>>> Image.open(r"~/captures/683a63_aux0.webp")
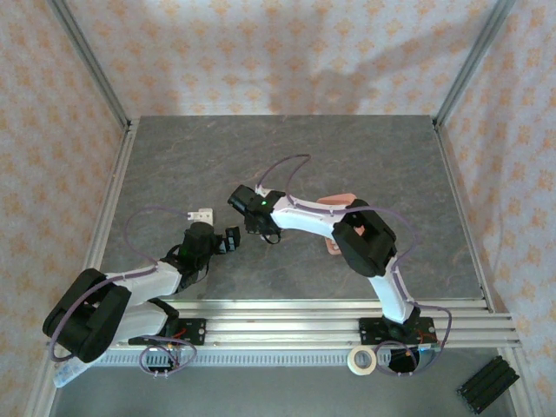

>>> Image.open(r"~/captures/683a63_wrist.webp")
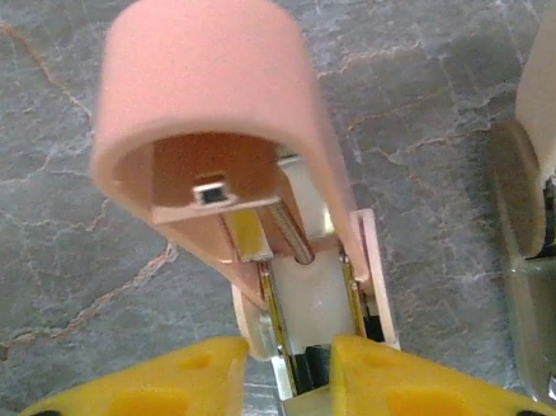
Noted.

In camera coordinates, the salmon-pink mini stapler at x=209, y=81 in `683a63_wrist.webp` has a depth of 44 millimetres.
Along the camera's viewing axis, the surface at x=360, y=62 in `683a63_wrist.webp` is 105 millimetres out.
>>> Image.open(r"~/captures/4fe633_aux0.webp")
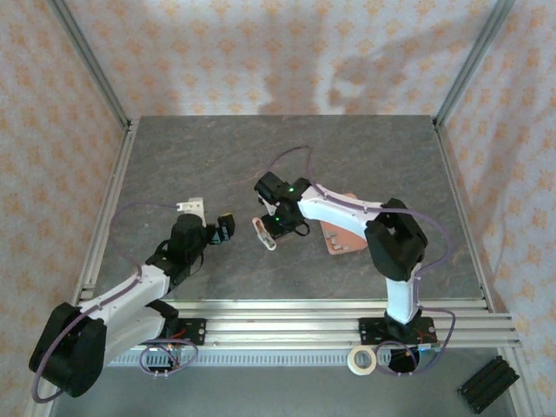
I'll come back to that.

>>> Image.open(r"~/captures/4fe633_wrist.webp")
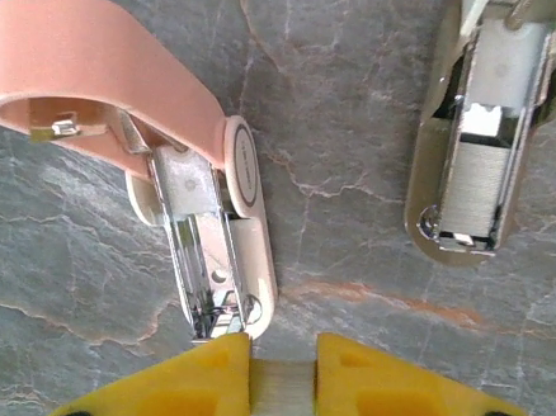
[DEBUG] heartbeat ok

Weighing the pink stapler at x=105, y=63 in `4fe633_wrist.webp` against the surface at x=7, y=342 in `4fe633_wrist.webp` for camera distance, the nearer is the pink stapler at x=105, y=63 in `4fe633_wrist.webp`.
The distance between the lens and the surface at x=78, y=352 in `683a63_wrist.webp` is 125 millimetres.
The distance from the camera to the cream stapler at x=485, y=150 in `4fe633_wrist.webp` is 111 millimetres.
